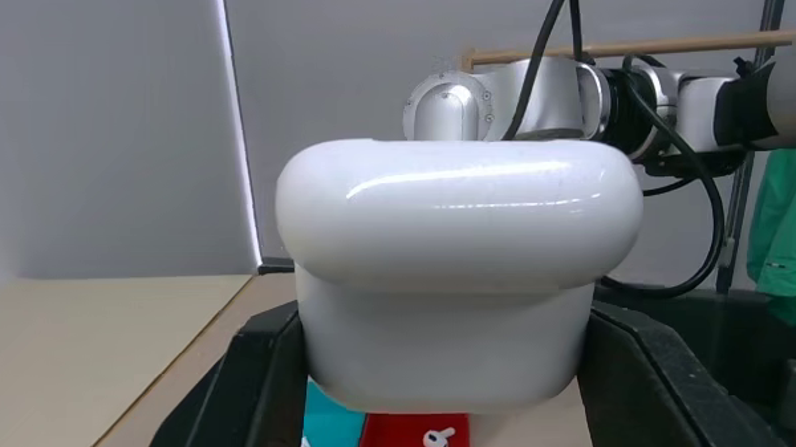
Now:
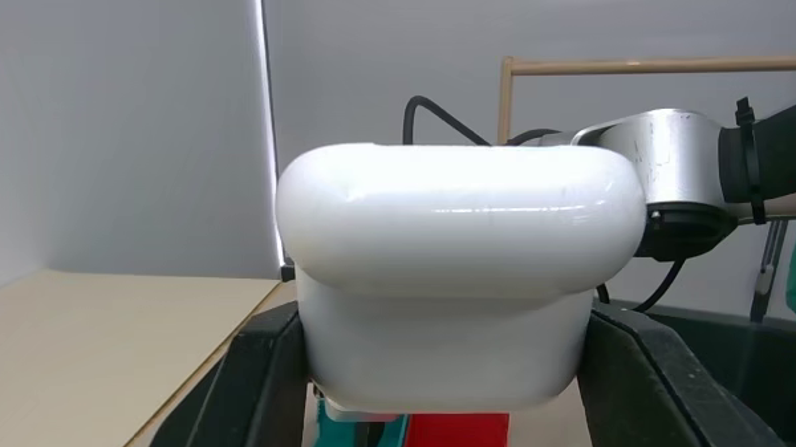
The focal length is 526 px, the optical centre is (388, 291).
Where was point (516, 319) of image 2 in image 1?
moved
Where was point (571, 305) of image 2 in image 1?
on the gripper
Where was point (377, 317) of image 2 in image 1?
moved
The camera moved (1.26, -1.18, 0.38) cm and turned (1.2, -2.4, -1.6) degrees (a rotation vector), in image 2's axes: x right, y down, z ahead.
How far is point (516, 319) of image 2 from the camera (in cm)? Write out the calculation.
In image 1: it moved, so can't triangulate
Depth by eye ≈ 8.5 cm
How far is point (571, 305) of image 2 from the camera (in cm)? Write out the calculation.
In image 1: it moves with the camera, so can't triangulate
Depth by eye ≈ 8.3 cm
